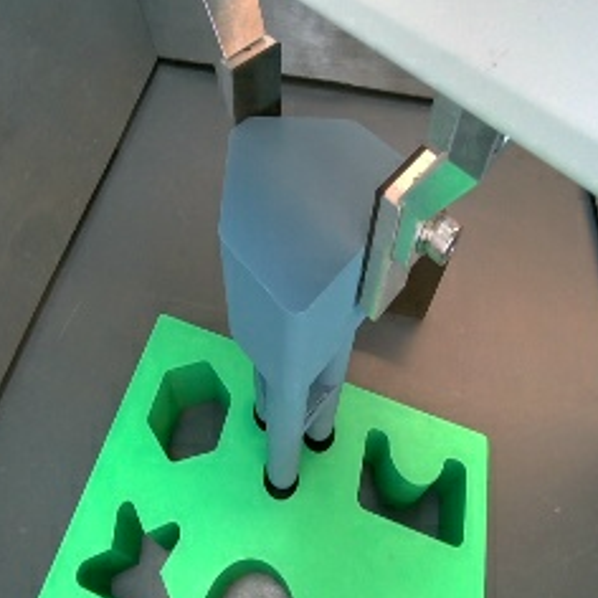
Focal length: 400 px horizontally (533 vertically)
How far away from the viewer does pixel (272, 287) sit? No need to be exact. 13 centimetres.
Pixel (404, 343) is how far from the camera? No need to be exact. 34 centimetres.
distance from camera to pixel (8, 338)? No need to be exact. 31 centimetres.
what depth is pixel (117, 358) at
No need to be exact. 32 centimetres.
